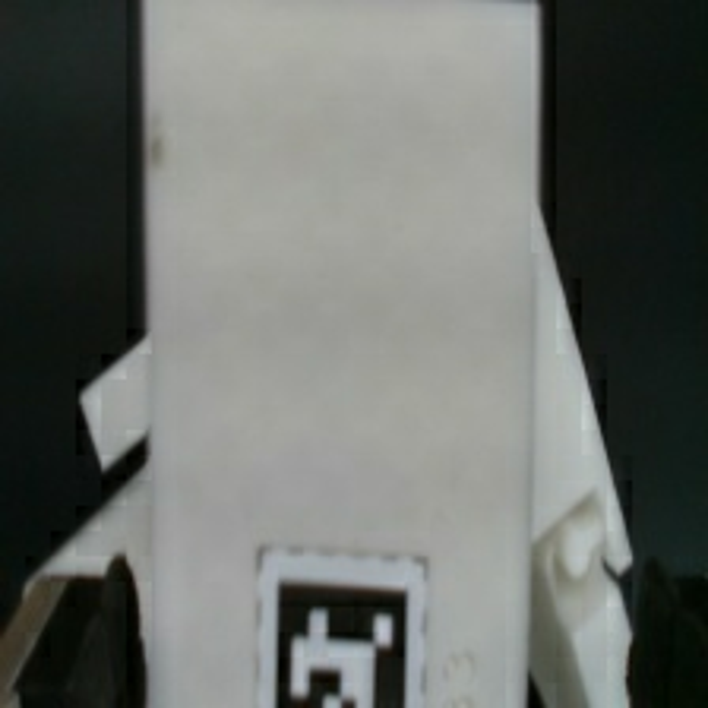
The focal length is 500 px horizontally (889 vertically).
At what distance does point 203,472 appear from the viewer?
2.95 inches

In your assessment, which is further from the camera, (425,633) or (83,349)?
(83,349)

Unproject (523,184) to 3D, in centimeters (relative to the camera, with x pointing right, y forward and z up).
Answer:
(2.5, 7.6, 1.4)

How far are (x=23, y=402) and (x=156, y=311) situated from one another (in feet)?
0.68

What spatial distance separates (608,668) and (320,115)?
3.77 inches

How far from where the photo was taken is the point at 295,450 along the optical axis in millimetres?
75

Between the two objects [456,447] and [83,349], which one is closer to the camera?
[456,447]

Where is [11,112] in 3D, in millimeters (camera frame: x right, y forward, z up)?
(-160, 230, 61)

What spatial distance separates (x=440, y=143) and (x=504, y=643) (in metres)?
0.04

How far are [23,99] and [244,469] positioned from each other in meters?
0.22

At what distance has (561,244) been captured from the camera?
242 millimetres

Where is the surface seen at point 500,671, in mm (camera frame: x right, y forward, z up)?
(22, 78, -28)

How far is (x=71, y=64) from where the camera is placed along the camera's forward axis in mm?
230

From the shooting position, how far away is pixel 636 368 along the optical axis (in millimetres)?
246

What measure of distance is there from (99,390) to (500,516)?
18.5 centimetres

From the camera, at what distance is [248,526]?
7.5 cm

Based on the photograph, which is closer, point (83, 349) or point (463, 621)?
point (463, 621)

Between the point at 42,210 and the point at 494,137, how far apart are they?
23.0cm

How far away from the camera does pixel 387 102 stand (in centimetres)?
7.4

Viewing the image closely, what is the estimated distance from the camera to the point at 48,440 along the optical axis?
0.774 ft

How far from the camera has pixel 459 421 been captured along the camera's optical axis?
0.250 ft
